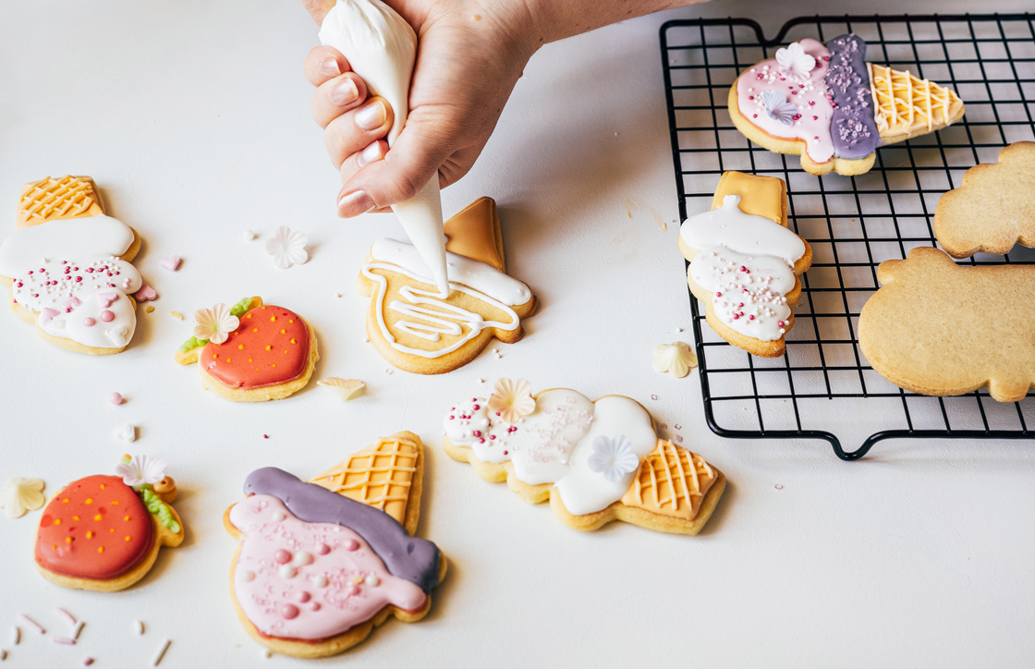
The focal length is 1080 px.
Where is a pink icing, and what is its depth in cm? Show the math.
Pixel: (310, 574)
Edges: (230, 520), (414, 609)
Size in the image = sqrt((414 - 230)^2 + (609 - 520)^2) = 204 px
Real size ≈ 6.7 cm
Depth = focal length * real size / size in the image = 1080 * 6.7 / 204 = 35.5 cm
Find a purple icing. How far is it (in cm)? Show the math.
Pixel: (354, 519)
Edges: (252, 471), (437, 568)
Size in the image = sqrt((437 - 252)^2 + (568 - 471)^2) = 209 px
Real size ≈ 7.0 cm
Depth = focal length * real size / size in the image = 1080 * 7.0 / 209 = 36.2 cm
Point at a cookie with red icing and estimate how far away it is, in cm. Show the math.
Pixel: (109, 528)
Edges: (41, 573), (174, 481)
Size in the image = sqrt((174 - 41)^2 + (573 - 481)^2) = 162 px
Real size ≈ 5.4 cm
Depth = focal length * real size / size in the image = 1080 * 5.4 / 162 = 36.0 cm
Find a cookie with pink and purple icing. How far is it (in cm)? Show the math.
Pixel: (836, 104)
Edges: (729, 101), (963, 111)
Size in the image = sqrt((963 - 729)^2 + (111 - 101)^2) = 234 px
Real size ≈ 9.5 cm
Depth = focal length * real size / size in the image = 1080 * 9.5 / 234 = 43.8 cm
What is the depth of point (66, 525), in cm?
36.2
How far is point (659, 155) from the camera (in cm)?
46.1
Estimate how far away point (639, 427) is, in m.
0.384
